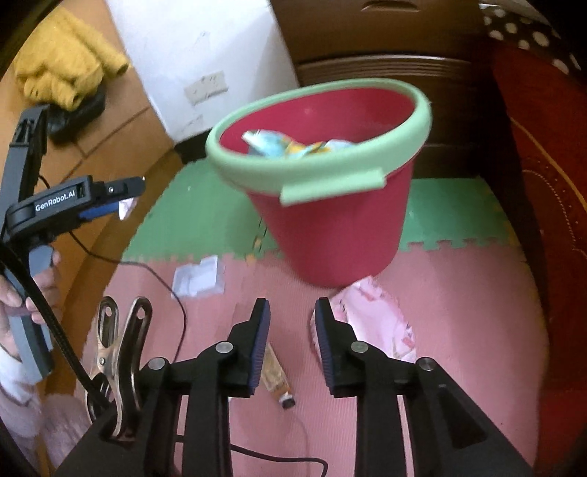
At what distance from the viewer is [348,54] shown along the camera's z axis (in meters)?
0.27

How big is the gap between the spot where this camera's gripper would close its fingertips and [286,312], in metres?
0.22

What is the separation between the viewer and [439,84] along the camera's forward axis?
0.885 ft

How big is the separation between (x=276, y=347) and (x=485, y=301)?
32.8 cm

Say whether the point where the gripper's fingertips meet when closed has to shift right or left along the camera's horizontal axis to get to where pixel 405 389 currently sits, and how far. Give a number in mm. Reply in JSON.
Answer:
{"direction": "right", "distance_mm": 39}

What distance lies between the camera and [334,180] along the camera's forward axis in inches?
5.53

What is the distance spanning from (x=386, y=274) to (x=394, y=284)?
0.02m

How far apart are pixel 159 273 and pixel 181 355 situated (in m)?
0.24

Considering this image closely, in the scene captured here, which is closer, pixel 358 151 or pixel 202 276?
pixel 358 151

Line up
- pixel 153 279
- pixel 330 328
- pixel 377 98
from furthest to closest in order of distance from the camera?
pixel 153 279 → pixel 377 98 → pixel 330 328

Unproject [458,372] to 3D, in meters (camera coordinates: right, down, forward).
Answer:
(0.214, 0.167, 0.202)

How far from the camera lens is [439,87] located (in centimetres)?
27.4

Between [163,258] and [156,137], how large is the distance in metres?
0.57

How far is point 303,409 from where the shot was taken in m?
0.24

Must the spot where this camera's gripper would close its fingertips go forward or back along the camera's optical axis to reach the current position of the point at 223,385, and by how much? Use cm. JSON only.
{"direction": "back", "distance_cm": 6.5}

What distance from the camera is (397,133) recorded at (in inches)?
5.11

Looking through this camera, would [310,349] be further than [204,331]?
No

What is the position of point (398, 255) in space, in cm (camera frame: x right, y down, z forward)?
(17.0, 1.7, 34.2)

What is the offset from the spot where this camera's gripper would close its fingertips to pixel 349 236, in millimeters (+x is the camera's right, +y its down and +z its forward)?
(52, -45, 89)

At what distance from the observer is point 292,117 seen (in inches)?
12.18

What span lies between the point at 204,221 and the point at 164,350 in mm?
337

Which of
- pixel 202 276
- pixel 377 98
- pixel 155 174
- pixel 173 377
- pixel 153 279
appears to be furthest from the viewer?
pixel 155 174

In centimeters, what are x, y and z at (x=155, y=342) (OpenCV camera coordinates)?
(-28.2, 19.8, 36.6)

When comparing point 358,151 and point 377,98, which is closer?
point 358,151

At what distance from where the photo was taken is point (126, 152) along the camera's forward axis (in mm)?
595

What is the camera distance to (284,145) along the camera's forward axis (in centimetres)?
19.4

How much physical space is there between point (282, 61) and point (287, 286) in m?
0.69
